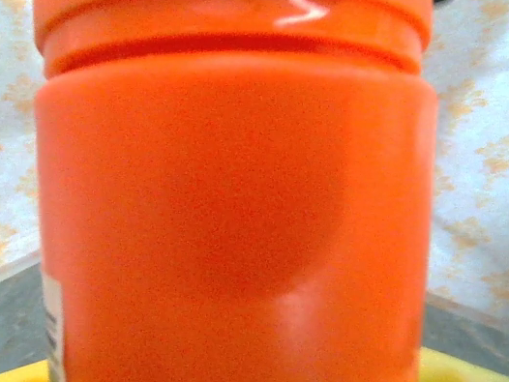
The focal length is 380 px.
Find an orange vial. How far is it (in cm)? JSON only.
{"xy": [235, 246], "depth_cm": 4.5}
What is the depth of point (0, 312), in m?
0.448
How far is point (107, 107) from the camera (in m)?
0.046
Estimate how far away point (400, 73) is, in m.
0.052
